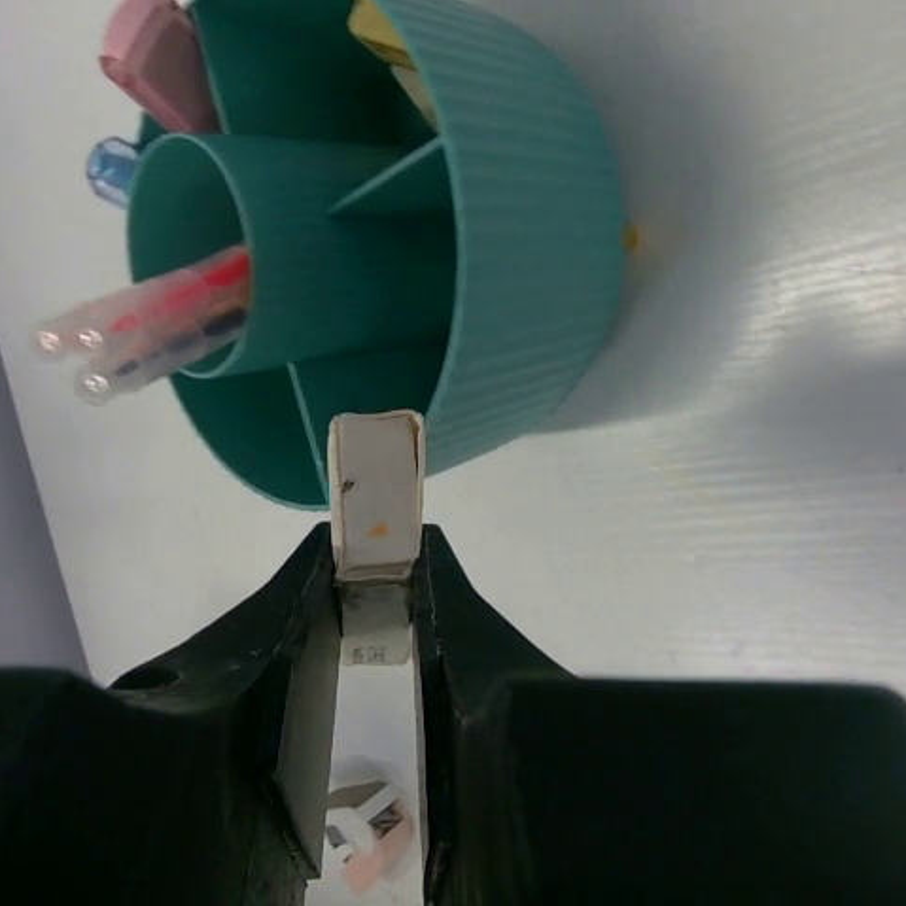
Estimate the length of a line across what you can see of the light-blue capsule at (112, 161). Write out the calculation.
Real size ≈ 1.9 cm
Endpoints: (103, 198), (118, 138)
Size in pixels = √((118 - 103)² + (198 - 138)²) = 62 px
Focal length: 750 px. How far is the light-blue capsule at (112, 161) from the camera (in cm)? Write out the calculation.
Depth = focal length × real size / size in pixels = 750 × 1.9 / 62 = 23.0 cm
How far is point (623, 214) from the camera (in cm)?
23.0
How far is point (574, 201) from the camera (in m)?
0.19
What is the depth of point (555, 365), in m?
0.21
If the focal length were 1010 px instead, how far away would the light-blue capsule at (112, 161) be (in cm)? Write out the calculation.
Depth = focal length × real size / size in pixels = 1010 × 1.9 / 62 = 31.0 cm
